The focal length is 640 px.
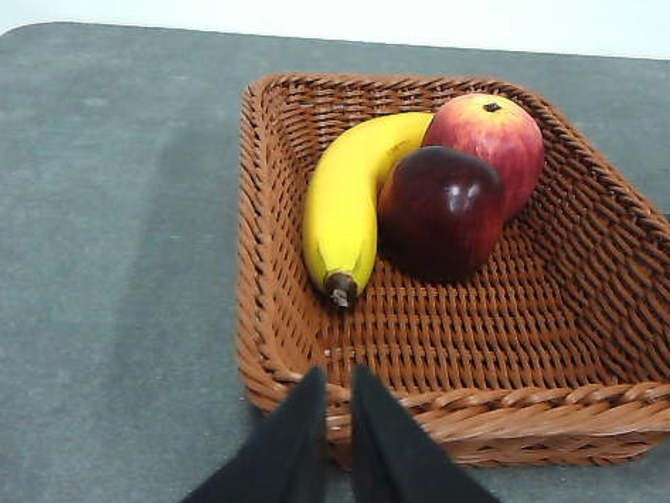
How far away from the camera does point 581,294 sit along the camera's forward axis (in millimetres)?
320

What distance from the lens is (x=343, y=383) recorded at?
27.0 centimetres

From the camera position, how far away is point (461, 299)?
324 millimetres

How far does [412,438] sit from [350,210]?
0.226 metres

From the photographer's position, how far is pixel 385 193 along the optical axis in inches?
12.95

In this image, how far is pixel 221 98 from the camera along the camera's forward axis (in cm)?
54.8

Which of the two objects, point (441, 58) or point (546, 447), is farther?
point (441, 58)

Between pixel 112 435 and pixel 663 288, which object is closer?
pixel 112 435

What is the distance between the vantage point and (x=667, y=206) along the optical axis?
17.58 inches

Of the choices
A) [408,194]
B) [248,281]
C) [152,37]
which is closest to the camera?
[248,281]

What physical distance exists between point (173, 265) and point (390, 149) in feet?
0.458

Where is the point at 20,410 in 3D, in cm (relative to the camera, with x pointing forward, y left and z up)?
(26.3, 12.6, -6.4)

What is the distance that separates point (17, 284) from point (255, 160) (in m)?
0.136

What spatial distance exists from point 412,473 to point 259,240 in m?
0.184

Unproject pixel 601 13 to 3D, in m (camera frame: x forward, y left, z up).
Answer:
(0.711, -0.297, 0.266)

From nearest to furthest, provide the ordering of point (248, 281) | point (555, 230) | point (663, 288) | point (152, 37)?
point (248, 281)
point (663, 288)
point (555, 230)
point (152, 37)

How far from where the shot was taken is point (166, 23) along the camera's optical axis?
695 millimetres

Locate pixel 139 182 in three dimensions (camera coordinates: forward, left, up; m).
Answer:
(0.422, 0.128, 0.046)

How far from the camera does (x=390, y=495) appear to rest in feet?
0.267

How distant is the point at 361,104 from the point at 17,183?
22.7 centimetres

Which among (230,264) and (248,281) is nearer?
(248,281)

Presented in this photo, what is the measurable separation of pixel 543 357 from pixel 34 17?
63.9cm

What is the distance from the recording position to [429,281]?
331 mm
